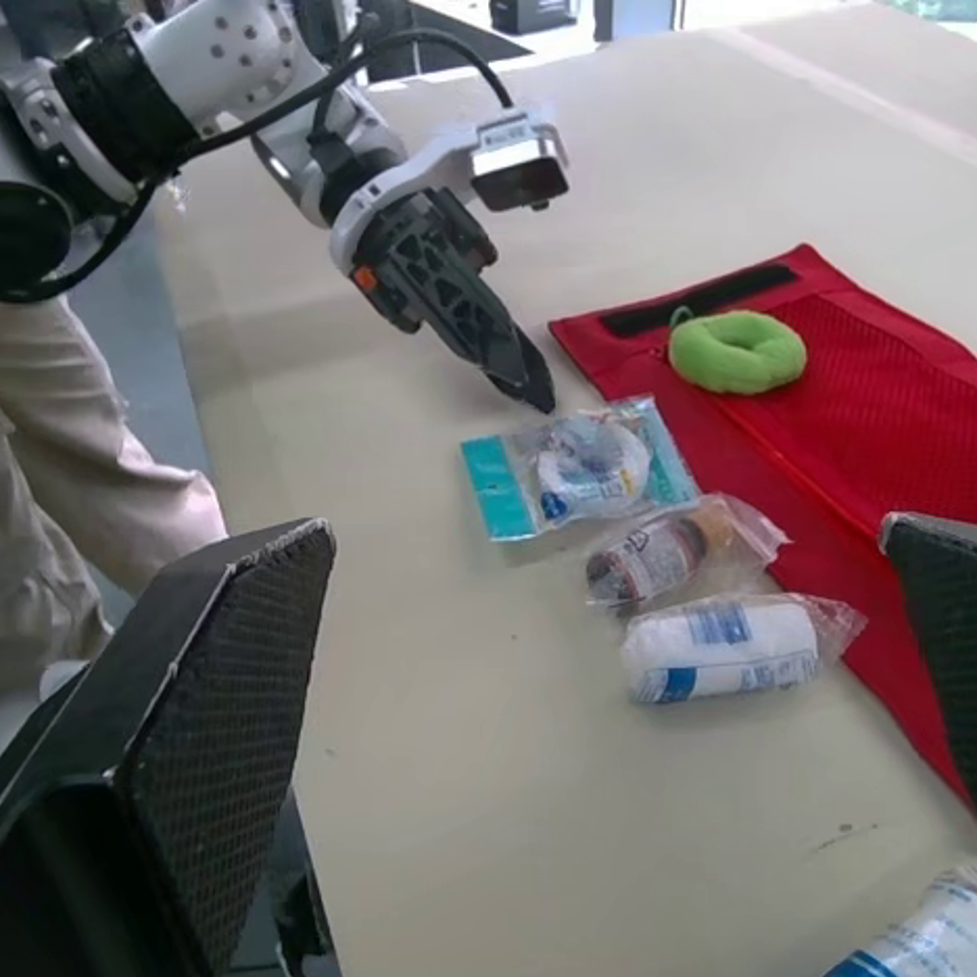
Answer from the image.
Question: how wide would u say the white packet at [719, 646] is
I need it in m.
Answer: approx. 0.036 metres

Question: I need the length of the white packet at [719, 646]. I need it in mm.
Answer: approx. 91 millimetres

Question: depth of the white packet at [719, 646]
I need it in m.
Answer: approx. 0.282 metres

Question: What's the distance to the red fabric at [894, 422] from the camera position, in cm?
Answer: approx. 37.5 centimetres

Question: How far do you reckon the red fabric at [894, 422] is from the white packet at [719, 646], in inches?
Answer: approx. 6.5 inches

